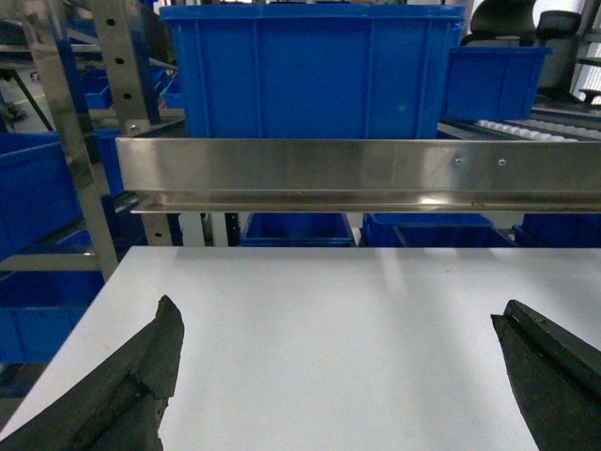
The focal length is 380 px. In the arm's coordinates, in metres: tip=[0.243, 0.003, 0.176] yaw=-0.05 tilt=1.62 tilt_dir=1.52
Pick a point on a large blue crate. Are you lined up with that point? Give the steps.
Large blue crate: at (269, 70)
Where the gripper would land if it went straight down: below the image
Offset right in the image: about -0.056 m
Offset up in the image: about 0.424 m
Image right, in the arm's axes = (cos(yaw), sin(yaw)) = (cos(-0.05), sin(-0.05)) = (0.999, -0.050)
Image up, in the arm's axes = (-sin(yaw), cos(yaw)) = (0.050, 0.999)
Move = offset right * image right + offset up * image up = -0.056 * (0.999, -0.050) + 0.424 * (0.050, 0.999) = (-0.035, 0.426) m
New position = tip + move = (0.243, 0.003) + (-0.035, 0.426) = (0.208, 0.429) m
Length of the move = sqrt((-0.035)^2 + 0.426^2) = 0.427 m
Lined up (within 0.02 m)? 0.427 >= 0.02, so no
